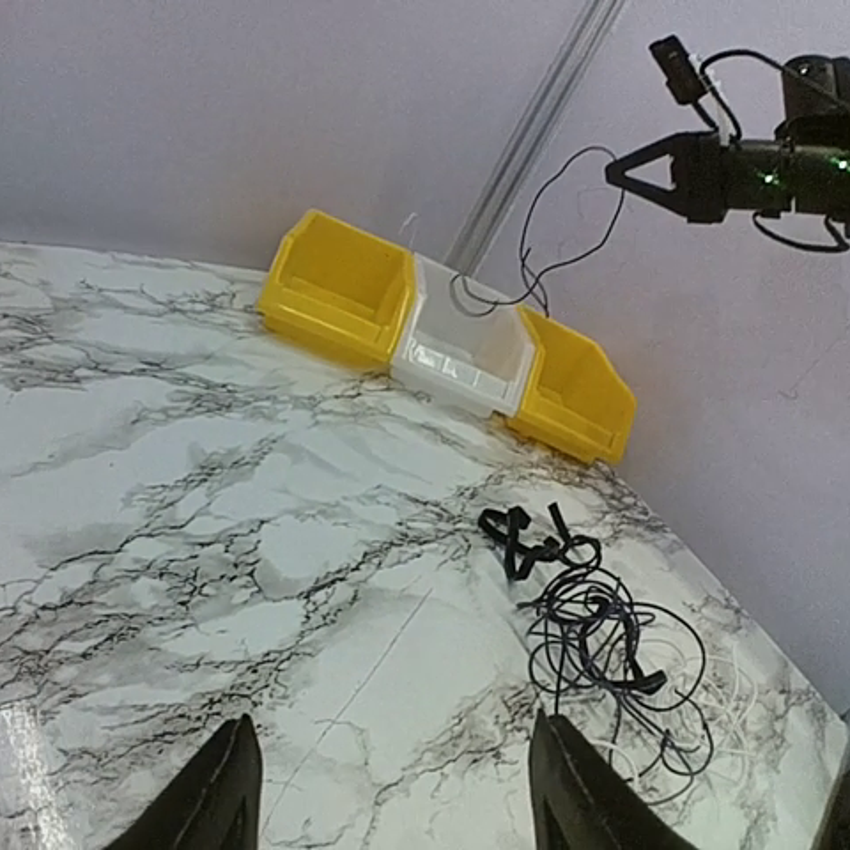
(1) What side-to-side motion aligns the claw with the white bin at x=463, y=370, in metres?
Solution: 0.060m to the right
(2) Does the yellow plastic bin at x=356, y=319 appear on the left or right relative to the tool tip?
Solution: Left
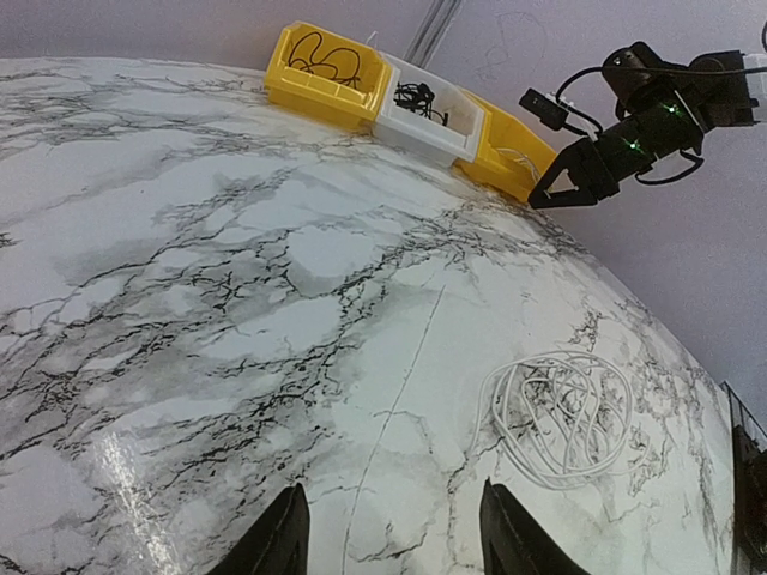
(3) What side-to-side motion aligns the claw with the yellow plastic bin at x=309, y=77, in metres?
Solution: 0.083m to the left
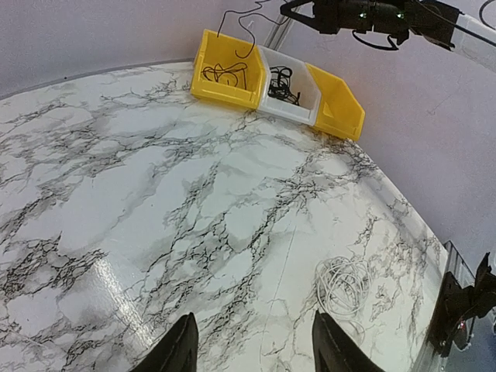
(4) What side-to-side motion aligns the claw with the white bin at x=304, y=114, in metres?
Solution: 0.095m to the right
